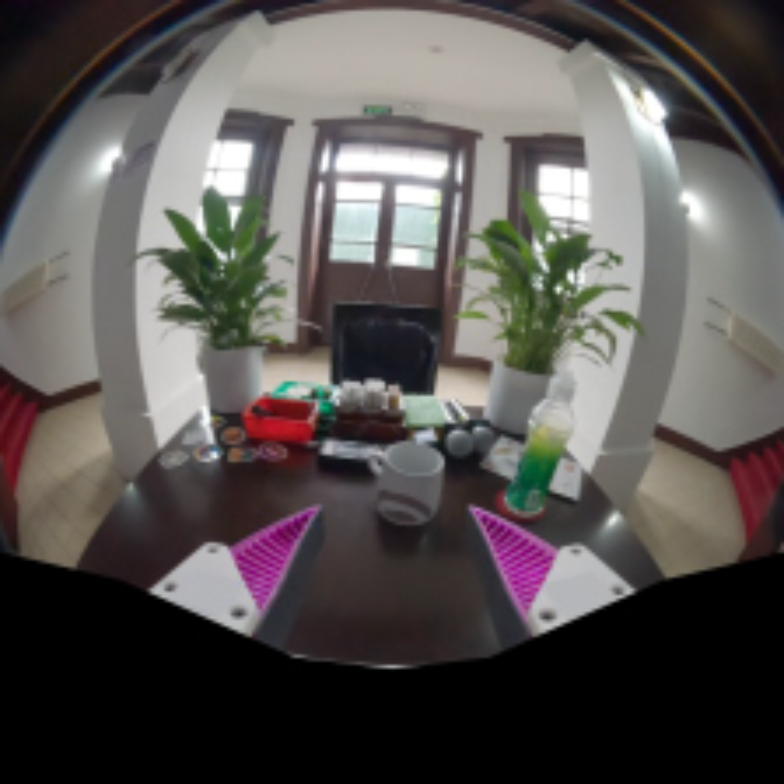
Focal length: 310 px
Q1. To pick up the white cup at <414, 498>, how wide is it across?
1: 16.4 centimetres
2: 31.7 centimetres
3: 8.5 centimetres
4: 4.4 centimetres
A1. 3: 8.5 centimetres

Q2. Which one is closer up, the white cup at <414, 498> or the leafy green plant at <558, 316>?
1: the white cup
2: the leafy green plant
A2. 1: the white cup

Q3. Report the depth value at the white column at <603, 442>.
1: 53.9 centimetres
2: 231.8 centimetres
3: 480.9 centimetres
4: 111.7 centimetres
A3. 4: 111.7 centimetres

